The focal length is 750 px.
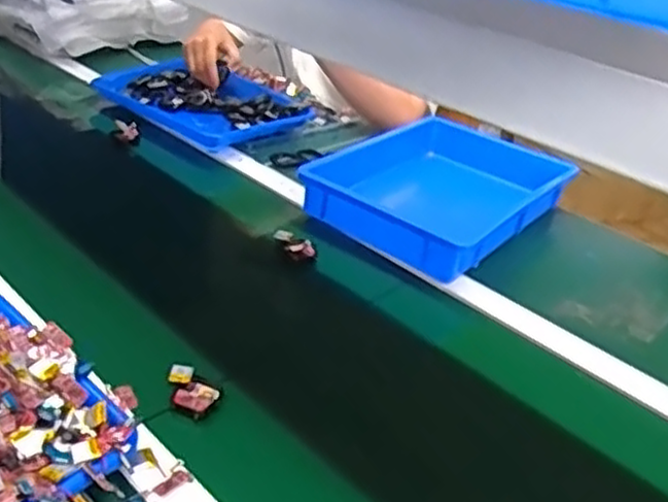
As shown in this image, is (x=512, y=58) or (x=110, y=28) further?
(x=110, y=28)

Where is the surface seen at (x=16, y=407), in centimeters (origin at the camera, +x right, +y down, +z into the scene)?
(-24.1, 11.8, 55.9)

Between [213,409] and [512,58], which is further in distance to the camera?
[213,409]

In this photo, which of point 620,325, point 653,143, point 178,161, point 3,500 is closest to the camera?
point 653,143

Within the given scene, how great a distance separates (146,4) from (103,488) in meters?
1.08

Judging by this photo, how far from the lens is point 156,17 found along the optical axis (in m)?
1.40

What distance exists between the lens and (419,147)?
115.9cm

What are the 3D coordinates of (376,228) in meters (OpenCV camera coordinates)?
(0.049, -0.029, 0.914)

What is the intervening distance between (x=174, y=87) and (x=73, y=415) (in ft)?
2.45

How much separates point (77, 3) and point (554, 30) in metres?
1.22

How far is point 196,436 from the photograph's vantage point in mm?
642

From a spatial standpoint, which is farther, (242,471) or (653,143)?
(242,471)

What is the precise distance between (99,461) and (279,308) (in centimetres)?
98.3

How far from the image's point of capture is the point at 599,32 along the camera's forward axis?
11.20 inches

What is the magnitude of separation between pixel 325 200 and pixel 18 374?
0.45 meters

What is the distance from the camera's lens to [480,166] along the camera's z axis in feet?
3.91

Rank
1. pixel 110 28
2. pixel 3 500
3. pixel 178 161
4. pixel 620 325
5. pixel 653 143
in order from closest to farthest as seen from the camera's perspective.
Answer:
pixel 653 143, pixel 3 500, pixel 620 325, pixel 178 161, pixel 110 28

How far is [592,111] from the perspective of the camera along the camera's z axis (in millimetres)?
304

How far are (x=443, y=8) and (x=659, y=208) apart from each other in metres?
2.23

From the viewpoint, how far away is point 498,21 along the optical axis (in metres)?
0.31

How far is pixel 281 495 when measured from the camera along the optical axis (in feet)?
1.99

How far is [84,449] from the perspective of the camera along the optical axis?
21.67 inches

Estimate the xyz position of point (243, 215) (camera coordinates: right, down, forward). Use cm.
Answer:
(-15.1, -5.9, 122.2)
